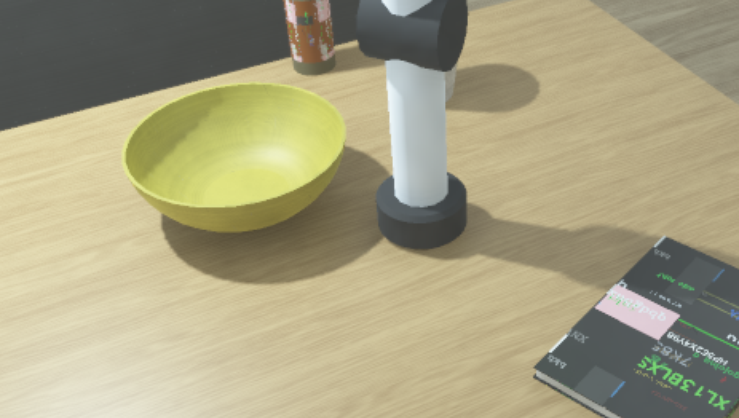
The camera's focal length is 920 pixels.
Operator: Depth reading at the book at (x=674, y=348)?
(a) 103.7cm (b) 23.2cm (c) 38.3cm (d) 63.0cm
Robot: d
Operator: From the bowl at (x=235, y=155), how far is the book at (x=674, y=348)?
(a) 20.2cm (b) 92.3cm (c) 9.5cm (d) 43.2cm
Robot: d
Operator: The bowl at (x=235, y=155) is less than 100cm from camera, true?
(a) Yes (b) No
Robot: a
Operator: Okay, the spot at (x=605, y=297) versus the bottle at (x=307, y=5): which one's closer to the camera?
(a) the spot at (x=605, y=297) (b) the bottle at (x=307, y=5)
Robot: a
Operator: Which of the two, the spot at (x=205, y=145) or the spot at (x=691, y=256), is further from the camera?
(a) the spot at (x=691, y=256) (b) the spot at (x=205, y=145)
Robot: b
